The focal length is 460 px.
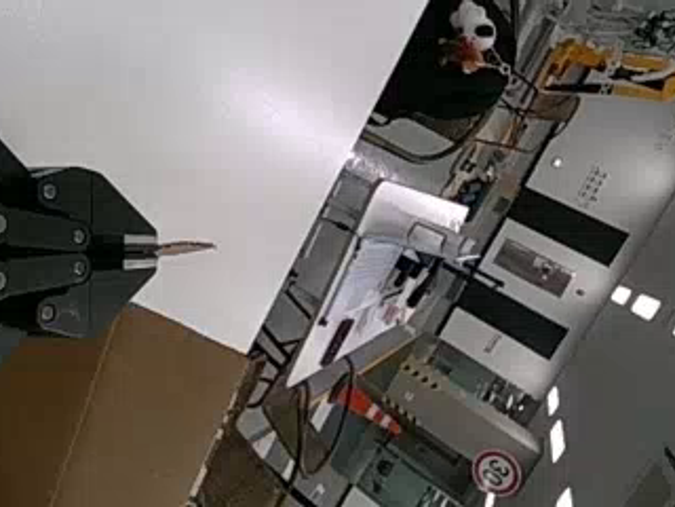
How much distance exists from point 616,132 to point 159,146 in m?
10.128

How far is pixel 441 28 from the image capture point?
1058 mm

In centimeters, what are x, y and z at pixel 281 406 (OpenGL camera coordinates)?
(-26.1, -71.5, -213.2)

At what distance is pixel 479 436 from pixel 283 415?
21.291 ft

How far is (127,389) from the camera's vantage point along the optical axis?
22.0 cm

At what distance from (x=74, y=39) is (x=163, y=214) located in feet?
0.524

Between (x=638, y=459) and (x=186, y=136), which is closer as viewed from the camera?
(x=186, y=136)

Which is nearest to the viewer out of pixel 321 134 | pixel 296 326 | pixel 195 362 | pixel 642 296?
pixel 195 362

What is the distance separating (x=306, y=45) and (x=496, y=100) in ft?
2.710

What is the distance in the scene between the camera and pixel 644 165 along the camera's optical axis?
8.393 meters

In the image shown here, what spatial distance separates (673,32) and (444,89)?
2960mm

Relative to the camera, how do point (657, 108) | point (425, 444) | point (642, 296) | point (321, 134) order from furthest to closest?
point (425, 444) > point (657, 108) > point (642, 296) > point (321, 134)

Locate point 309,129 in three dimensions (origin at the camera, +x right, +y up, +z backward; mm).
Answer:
(-31, 135, -498)

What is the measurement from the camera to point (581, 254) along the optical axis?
348.51 inches

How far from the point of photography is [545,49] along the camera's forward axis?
4.798m

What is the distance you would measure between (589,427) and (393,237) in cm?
581.7

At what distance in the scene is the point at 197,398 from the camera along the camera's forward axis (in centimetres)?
22.4

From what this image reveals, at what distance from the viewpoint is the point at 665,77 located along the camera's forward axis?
4.945 meters

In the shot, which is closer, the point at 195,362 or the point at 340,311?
the point at 195,362

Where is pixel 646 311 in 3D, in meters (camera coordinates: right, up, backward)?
(4.243, -0.799, -6.198)

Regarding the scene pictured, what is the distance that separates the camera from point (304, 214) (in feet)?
1.907

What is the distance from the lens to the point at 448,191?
4783mm

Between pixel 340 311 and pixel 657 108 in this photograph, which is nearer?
pixel 340 311
